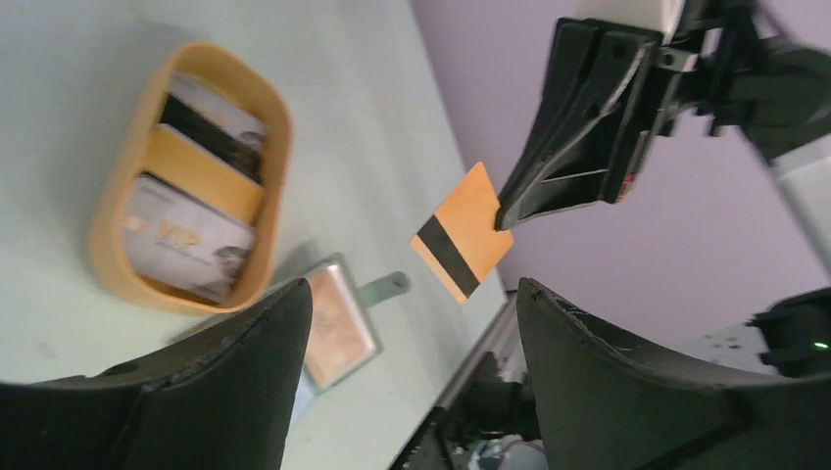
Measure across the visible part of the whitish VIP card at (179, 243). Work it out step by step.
True size ≈ 5.6 cm
Endpoints: (161, 281), (200, 203)
Size in the image = √((200 − 161)² + (281 − 203)²) = 87 px
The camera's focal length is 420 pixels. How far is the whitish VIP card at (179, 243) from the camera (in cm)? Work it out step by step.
Depth = focal length × true size / size in the image = 420 × 5.6 / 87 = 27.0 cm
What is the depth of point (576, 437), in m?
0.09
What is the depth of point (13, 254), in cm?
21.7
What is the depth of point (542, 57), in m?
0.70
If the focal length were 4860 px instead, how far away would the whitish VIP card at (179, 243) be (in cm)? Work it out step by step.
Depth = focal length × true size / size in the image = 4860 × 5.6 / 87 = 312.8 cm
